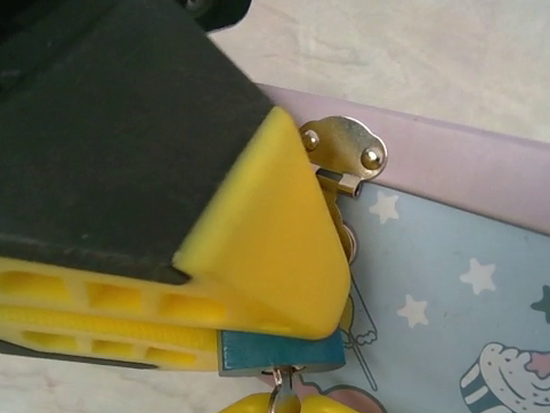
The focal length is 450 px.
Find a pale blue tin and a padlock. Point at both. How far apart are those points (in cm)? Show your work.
Pale blue tin: at (494, 309), depth ≈ 8.6 cm
Padlock: at (280, 353), depth ≈ 8.2 cm
Gap across the image ≈ 4.2 cm
Depth gap = 8.6 - 8.2 = 0.4 cm
Total distance = √(gap across the image² + depth gap²) = √(4.2² + 0.4²) = 4.2 cm
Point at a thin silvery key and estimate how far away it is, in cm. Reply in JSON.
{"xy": [286, 405], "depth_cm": 8.4}
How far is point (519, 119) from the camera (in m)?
0.318
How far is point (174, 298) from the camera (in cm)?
6.9
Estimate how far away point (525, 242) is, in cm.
8.2
